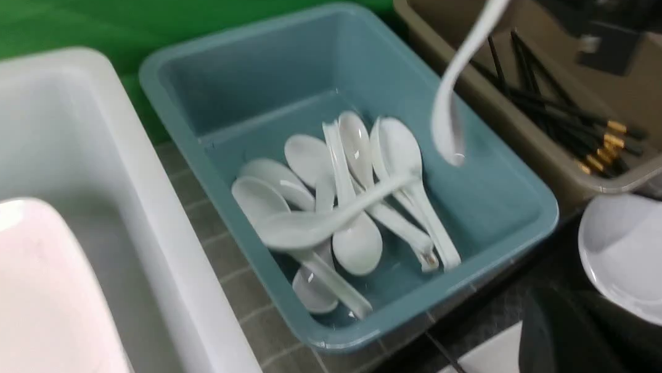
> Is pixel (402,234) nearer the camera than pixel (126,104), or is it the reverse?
Pixel (126,104).
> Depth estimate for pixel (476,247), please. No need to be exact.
~48 cm.
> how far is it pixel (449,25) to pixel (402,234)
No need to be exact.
~28 cm.
